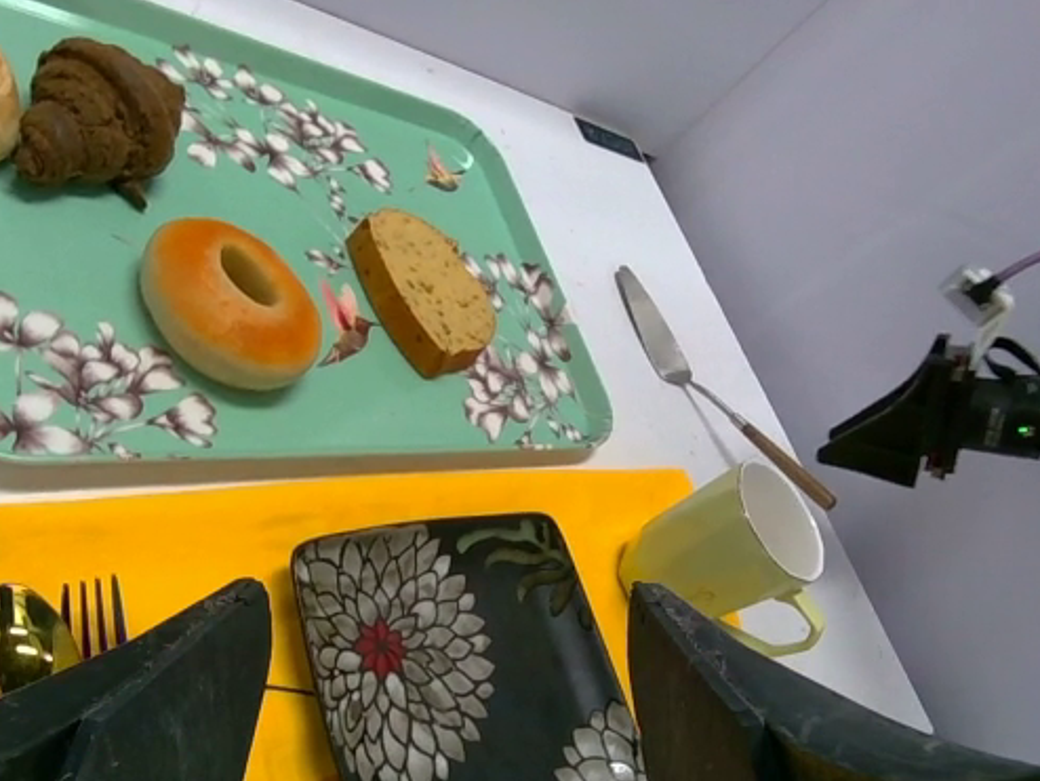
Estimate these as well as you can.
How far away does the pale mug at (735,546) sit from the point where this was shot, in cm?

48.0 cm

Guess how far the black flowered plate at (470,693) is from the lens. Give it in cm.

42.7 cm

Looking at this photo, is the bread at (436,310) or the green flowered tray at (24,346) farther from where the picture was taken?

the bread

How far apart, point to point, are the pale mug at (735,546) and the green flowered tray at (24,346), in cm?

38.2 cm

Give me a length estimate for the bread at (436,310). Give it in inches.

4.4 in

